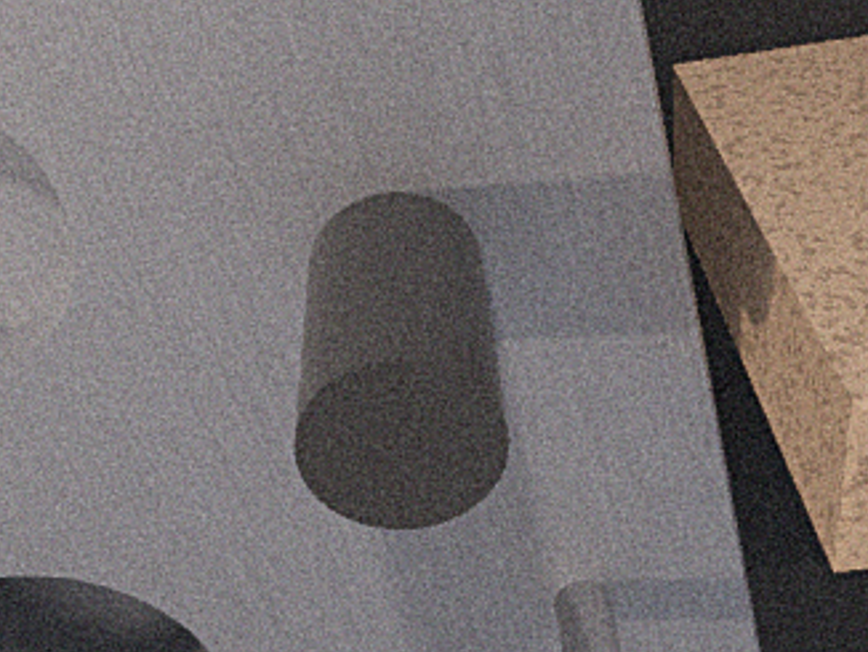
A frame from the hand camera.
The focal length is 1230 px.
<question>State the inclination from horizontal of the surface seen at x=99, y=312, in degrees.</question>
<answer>0</answer>
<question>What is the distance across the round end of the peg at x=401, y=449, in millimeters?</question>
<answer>20</answer>
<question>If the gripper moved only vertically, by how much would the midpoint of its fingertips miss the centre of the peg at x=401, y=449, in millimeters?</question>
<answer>41</answer>
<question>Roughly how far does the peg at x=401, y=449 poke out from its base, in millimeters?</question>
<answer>34</answer>
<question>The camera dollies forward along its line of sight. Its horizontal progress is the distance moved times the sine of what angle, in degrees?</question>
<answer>32</answer>
